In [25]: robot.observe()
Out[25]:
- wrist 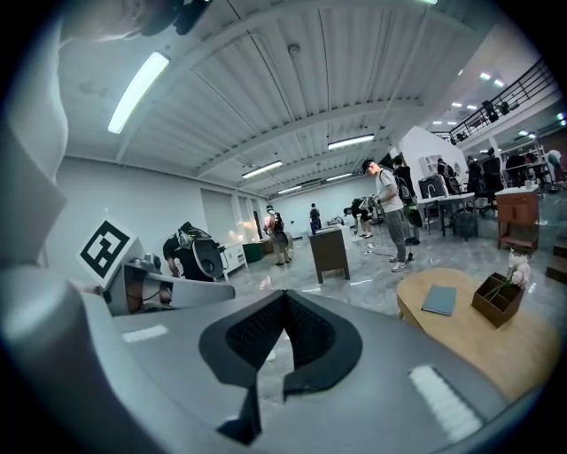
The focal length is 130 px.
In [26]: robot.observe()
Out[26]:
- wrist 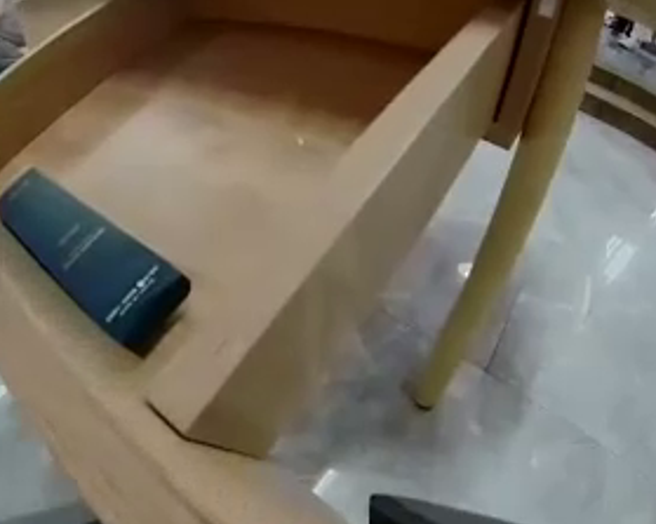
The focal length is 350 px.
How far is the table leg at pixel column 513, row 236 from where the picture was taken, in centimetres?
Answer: about 29 cm
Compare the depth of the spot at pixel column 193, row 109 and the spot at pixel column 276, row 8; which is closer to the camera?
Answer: the spot at pixel column 193, row 109
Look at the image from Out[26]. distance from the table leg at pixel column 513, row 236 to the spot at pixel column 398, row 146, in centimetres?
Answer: about 22 cm
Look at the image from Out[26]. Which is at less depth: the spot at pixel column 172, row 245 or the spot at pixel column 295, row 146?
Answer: the spot at pixel column 172, row 245
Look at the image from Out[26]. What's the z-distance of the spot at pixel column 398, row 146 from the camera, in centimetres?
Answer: about 11 cm
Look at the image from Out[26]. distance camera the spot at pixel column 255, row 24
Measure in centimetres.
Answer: about 31 cm
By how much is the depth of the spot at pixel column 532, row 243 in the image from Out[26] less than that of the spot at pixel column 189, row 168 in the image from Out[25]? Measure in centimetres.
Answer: 203 cm
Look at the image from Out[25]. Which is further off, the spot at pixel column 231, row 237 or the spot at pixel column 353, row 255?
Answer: the spot at pixel column 231, row 237
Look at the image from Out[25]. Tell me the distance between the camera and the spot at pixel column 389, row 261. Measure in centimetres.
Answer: about 181 cm
